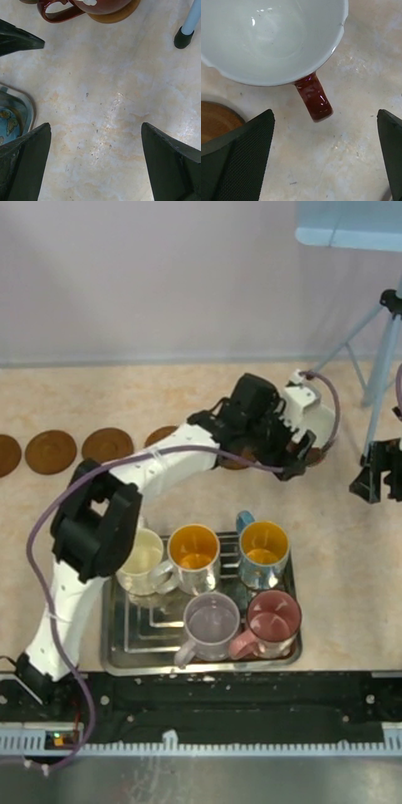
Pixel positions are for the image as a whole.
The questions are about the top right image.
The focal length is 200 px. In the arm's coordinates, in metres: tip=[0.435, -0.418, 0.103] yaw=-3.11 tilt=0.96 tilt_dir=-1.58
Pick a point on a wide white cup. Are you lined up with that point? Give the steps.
Wide white cup: pixel (264, 28)
Where the gripper would land, going straight down: (325, 114)
Gap right in the picture ≈ -0.058 m
Gap up in the picture ≈ 0.084 m
Picture right, in the arm's axes = (cos(yaw), sin(yaw)) = (cos(-3.11), sin(-3.11)) = (-1.000, -0.032)
Picture up, in the arm's axes = (-sin(yaw), cos(yaw)) = (0.032, -1.000)
Move = gap right × picture right + gap up × picture up = -0.058 × (-1.000, -0.032) + 0.084 × (0.032, -1.000) = (0.061, -0.082) m
Goal = tip + move = (0.435, -0.418) + (0.061, -0.082) = (0.496, -0.500) m
Distance to move = √(0.061² + (-0.082)²) = 0.102 m
Lined up (within 0.02 m)? 0.102 ≥ 0.02, so no
